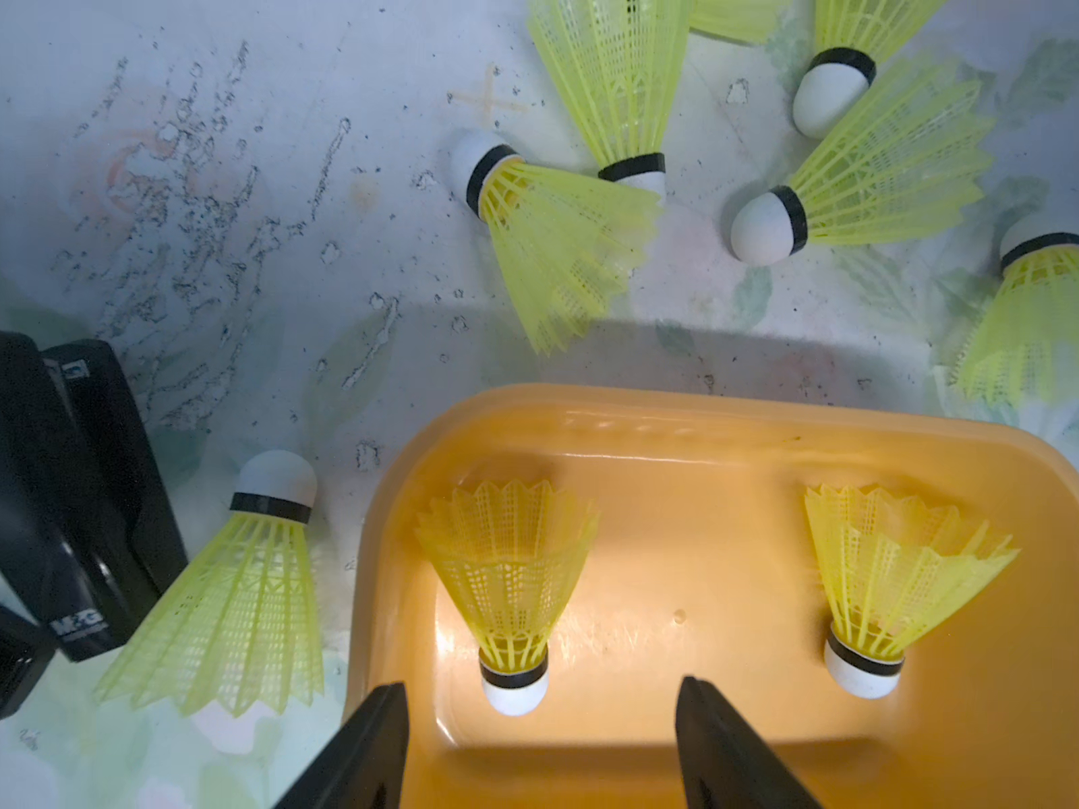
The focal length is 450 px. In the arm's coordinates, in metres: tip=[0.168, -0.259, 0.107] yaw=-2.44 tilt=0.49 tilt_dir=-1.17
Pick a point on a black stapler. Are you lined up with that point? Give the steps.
Black stapler: pixel (47, 476)
Spot straight below the gripper: (515, 590)
Gap right in the image ≈ -0.144 m
Gap up in the image ≈ 0.037 m
Image right, in the arm's axes = (cos(yaw), sin(yaw)) = (cos(-2.44), sin(-2.44)) = (-0.764, -0.645)
Image up, in the arm's axes = (-sin(yaw), cos(yaw)) = (0.645, -0.764)
Move = gap right · image right + gap up · image up = -0.144 · (-0.764, -0.645) + 0.037 · (0.645, -0.764) = (0.134, 0.065) m
Target = tip + move = (0.168, -0.259) + (0.134, 0.065) = (0.302, -0.194) m
Length of the move = √(0.134² + 0.065²) = 0.149 m
Lined up (within 0.02 m)? 0.149 ≥ 0.02, so no
